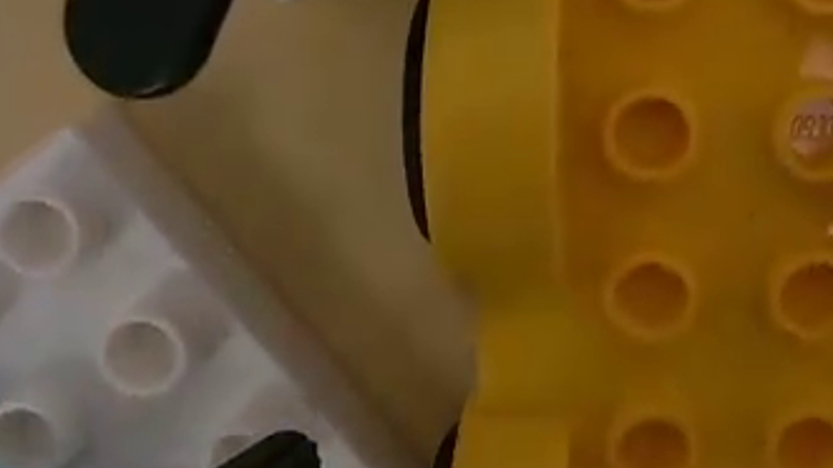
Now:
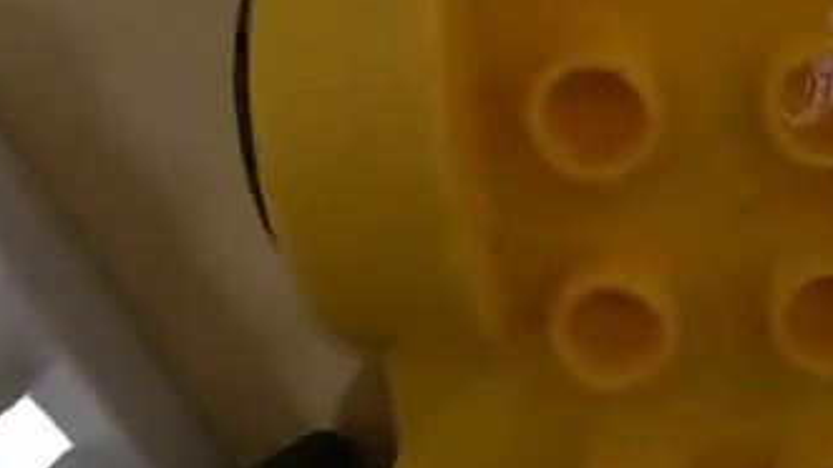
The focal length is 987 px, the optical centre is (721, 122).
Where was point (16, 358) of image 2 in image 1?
[206, 327]
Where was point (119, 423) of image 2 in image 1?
[273, 384]
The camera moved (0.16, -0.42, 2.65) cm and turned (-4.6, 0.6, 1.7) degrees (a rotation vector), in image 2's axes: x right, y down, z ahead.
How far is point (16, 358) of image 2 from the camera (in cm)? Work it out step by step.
Same point in image 1: (206, 327)
Lens distortion: too large to triangulate
Depth ≈ 8.1 cm
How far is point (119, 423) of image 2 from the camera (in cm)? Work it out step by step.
Same point in image 1: (273, 384)
Lens distortion: too large to triangulate
Depth ≈ 8.4 cm
